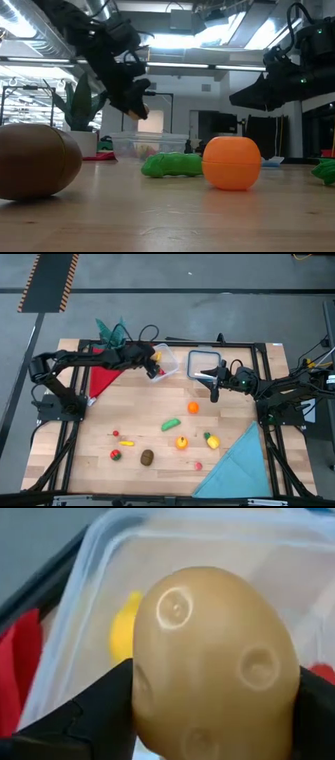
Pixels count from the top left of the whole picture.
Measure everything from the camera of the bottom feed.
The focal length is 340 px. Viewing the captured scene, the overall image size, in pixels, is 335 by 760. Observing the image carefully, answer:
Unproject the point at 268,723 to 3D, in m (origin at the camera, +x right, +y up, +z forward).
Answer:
(0.023, -0.020, 0.078)

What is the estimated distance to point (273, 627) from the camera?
0.265ft

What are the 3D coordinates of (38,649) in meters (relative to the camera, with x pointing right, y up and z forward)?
(-0.084, -0.010, 0.225)

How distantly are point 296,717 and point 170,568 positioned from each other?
18.1 cm

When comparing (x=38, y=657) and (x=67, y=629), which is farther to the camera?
(x=38, y=657)

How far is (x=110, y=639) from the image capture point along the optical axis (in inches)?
7.81

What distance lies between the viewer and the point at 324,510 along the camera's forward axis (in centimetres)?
24.8

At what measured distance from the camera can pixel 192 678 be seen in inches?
2.91

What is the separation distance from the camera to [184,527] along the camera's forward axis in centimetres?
19.6

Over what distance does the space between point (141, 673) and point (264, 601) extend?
3.5 centimetres

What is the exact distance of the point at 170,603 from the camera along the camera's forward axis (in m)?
0.080

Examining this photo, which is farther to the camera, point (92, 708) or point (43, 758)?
point (92, 708)

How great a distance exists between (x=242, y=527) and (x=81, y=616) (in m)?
0.101

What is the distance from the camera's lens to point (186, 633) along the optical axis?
0.248 ft

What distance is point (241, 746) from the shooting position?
0.256ft

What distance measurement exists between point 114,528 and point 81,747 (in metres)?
0.155

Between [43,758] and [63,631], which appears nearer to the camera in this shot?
[43,758]
